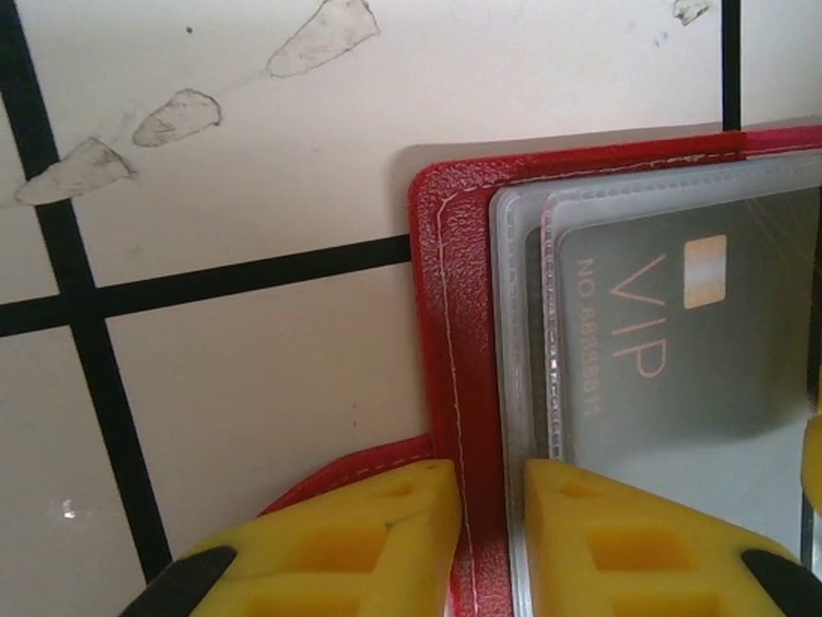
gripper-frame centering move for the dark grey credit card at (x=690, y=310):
3.3 centimetres to the right; 2.3 centimetres up
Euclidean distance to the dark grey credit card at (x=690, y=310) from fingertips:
4.3 centimetres
